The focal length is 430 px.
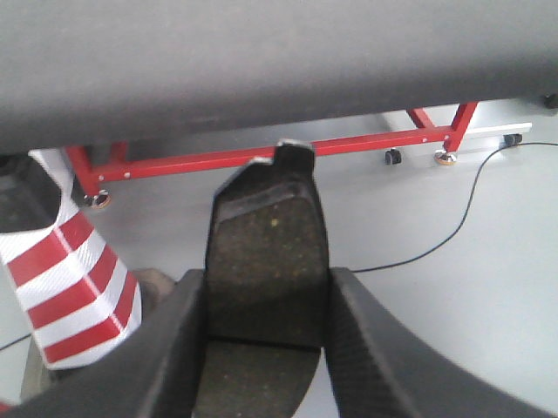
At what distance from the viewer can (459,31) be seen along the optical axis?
2.076 ft

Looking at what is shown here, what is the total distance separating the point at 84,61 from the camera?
0.589 meters

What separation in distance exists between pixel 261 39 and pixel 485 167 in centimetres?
136.5

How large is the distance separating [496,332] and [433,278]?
0.223 metres

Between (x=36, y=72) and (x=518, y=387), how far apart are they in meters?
1.316

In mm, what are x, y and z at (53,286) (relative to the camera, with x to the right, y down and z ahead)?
(-416, 189, 849)

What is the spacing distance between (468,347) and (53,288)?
3.561 ft

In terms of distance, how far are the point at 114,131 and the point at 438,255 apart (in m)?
1.178

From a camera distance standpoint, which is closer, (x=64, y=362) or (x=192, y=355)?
(x=192, y=355)

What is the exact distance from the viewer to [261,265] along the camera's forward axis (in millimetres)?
114

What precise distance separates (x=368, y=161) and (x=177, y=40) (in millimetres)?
1200

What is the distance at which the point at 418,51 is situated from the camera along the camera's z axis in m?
0.602

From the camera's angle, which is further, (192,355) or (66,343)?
(66,343)

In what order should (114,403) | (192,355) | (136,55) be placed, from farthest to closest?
1. (136,55)
2. (192,355)
3. (114,403)

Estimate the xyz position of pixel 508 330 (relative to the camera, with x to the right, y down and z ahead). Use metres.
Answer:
(0.708, 0.411, 1.257)

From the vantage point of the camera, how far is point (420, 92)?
0.614 m

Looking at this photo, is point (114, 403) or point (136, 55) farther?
point (136, 55)

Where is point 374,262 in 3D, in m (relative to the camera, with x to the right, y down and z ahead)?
(0.352, 0.237, 1.395)

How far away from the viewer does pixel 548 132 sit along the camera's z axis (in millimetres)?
1815

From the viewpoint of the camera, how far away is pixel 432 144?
5.748 ft

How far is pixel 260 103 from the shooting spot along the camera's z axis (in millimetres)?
590

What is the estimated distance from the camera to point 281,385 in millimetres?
119

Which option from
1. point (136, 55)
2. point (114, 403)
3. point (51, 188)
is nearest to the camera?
point (114, 403)
